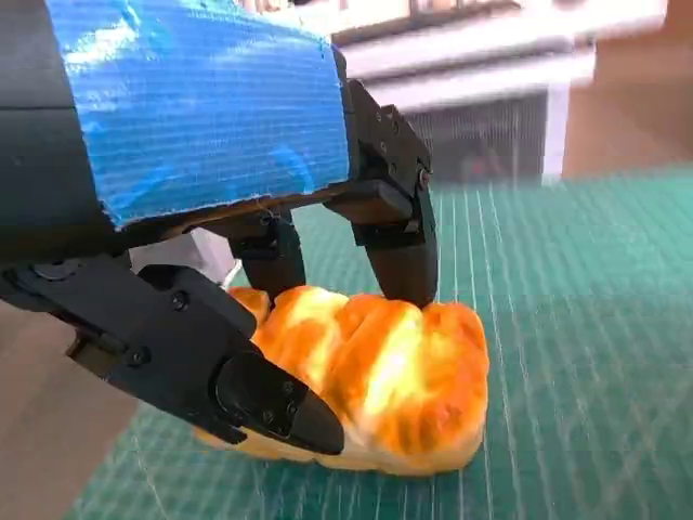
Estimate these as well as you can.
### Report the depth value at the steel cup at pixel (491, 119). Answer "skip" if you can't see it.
skip

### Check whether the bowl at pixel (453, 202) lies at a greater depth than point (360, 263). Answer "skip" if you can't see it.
skip

